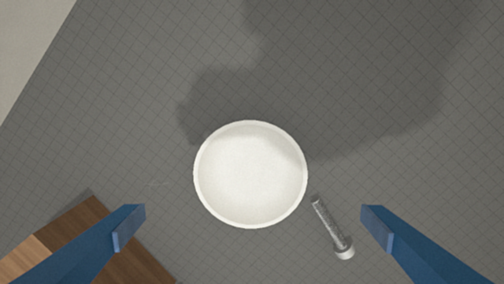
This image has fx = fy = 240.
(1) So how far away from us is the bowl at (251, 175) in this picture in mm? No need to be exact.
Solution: Looks like 186 mm.
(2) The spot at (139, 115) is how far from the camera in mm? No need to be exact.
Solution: Roughly 183 mm from the viewpoint.
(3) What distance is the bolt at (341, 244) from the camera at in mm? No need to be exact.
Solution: About 189 mm from the camera.
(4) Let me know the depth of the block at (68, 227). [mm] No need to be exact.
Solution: It's roughly 166 mm from the lens.
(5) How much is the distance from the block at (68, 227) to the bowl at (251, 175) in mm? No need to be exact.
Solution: I'd say 130 mm.
